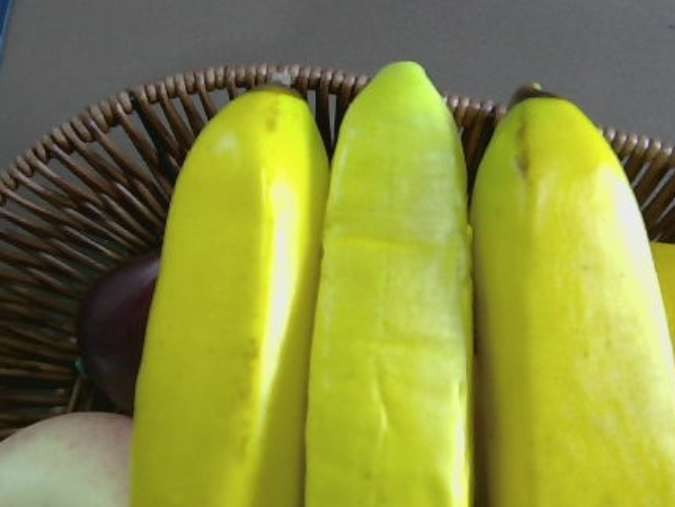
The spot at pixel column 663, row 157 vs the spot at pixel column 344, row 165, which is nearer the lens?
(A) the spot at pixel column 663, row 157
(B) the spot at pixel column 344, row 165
(B)

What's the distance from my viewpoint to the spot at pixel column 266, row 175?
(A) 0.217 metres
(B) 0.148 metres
(B)

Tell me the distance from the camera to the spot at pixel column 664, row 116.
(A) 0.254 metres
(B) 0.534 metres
(A)

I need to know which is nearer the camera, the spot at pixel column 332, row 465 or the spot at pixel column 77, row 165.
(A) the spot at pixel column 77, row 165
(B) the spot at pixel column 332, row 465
(B)

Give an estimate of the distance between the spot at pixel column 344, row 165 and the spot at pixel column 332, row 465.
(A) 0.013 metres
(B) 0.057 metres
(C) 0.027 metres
(B)

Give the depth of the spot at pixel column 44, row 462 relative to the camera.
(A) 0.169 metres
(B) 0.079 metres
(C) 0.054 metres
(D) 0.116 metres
(A)

